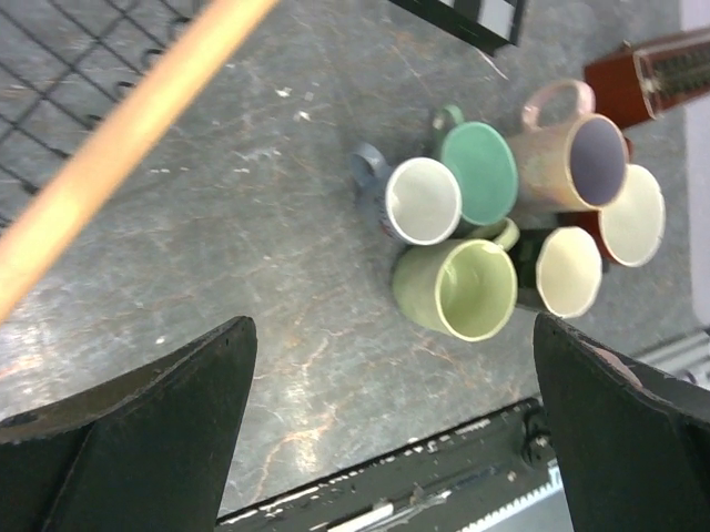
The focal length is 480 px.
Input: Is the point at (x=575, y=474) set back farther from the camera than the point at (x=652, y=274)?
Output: no
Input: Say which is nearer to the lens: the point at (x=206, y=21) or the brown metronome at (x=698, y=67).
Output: the point at (x=206, y=21)
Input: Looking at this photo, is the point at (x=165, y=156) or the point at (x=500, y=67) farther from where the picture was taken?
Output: the point at (x=500, y=67)
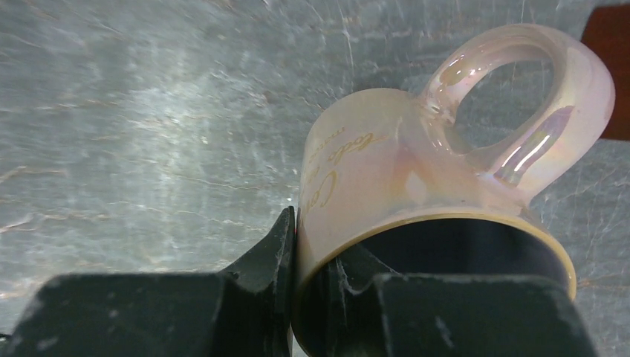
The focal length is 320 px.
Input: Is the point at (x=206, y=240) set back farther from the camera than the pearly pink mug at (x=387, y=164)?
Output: yes
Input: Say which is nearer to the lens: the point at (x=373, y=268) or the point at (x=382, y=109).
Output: the point at (x=373, y=268)
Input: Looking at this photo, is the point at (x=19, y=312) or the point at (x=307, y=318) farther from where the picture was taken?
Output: the point at (x=19, y=312)
